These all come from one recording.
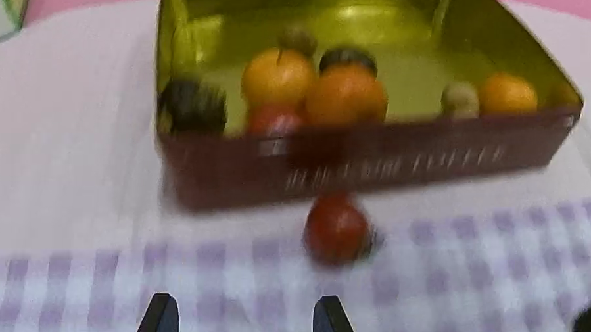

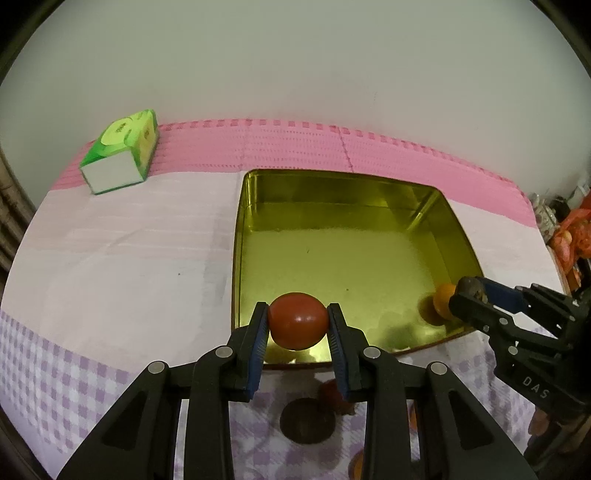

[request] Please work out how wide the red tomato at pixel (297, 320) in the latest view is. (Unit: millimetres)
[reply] About 30 mm.
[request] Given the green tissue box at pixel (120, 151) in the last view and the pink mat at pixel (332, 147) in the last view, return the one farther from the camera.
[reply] Farther: the pink mat
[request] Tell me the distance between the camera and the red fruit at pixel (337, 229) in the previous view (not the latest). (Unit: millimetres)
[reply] Looks like 163 mm.
